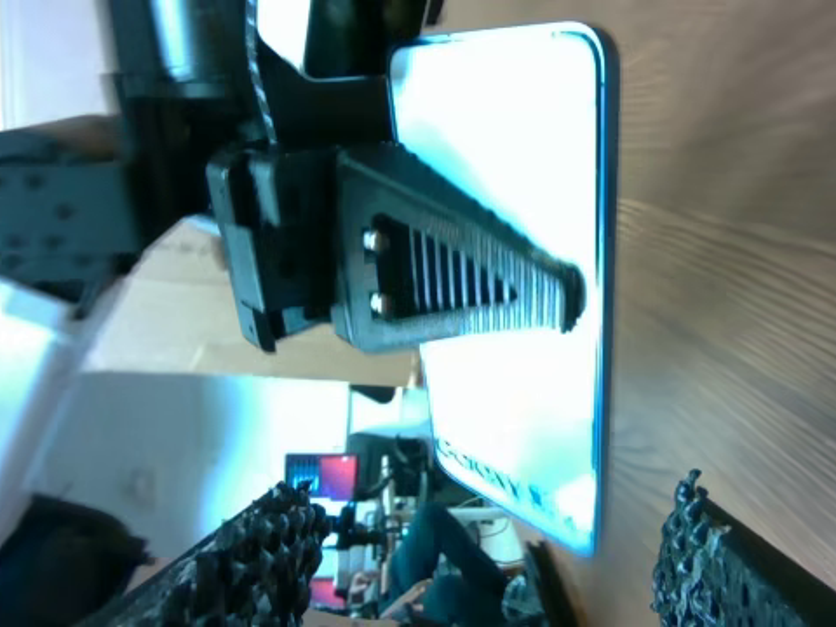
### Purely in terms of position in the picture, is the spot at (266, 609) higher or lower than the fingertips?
lower

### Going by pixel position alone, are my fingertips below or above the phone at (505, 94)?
below

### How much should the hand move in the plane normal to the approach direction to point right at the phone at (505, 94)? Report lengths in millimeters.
right 2 mm, then up 62 mm

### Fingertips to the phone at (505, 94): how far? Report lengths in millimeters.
102 mm

